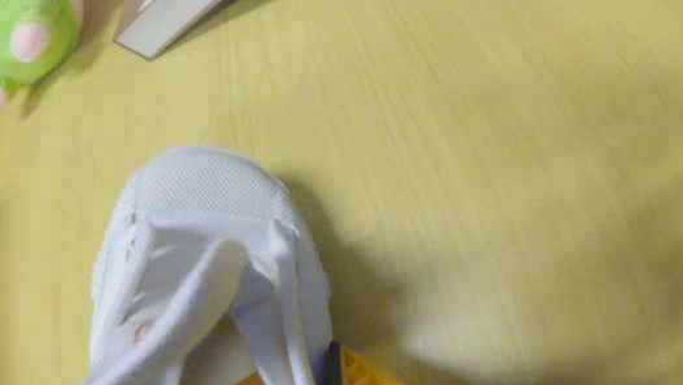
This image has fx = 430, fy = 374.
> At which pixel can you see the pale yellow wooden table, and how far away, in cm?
(x=522, y=100), 19.2 centimetres
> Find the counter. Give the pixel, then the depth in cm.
(x=588, y=165), 16.9 centimetres
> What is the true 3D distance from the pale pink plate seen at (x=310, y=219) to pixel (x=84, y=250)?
Not in the image
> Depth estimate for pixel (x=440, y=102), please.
20.7 centimetres
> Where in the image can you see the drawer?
No drawer in this image
